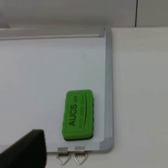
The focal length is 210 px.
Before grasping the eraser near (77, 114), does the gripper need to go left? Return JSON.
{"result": true}

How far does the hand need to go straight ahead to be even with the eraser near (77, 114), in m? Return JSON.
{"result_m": 0.263}

